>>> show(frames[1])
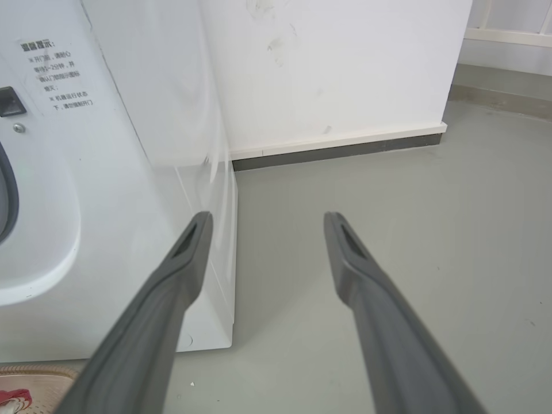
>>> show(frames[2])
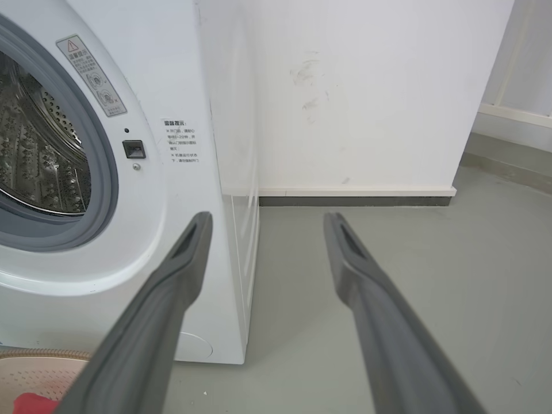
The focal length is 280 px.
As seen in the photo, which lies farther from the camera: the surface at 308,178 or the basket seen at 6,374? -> the surface at 308,178
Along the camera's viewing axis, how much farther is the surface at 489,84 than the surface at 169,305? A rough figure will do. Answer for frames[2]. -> 1215 millimetres
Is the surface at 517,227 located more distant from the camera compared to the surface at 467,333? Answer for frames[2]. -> yes
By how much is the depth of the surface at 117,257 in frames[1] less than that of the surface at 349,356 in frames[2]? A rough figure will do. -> 299 millimetres
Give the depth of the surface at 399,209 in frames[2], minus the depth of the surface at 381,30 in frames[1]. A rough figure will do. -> 328 millimetres
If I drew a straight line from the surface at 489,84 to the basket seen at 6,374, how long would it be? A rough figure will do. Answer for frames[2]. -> 1864 millimetres
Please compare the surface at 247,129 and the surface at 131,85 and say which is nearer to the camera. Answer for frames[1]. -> the surface at 131,85
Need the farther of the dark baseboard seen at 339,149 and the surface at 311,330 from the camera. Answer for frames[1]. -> the dark baseboard seen at 339,149
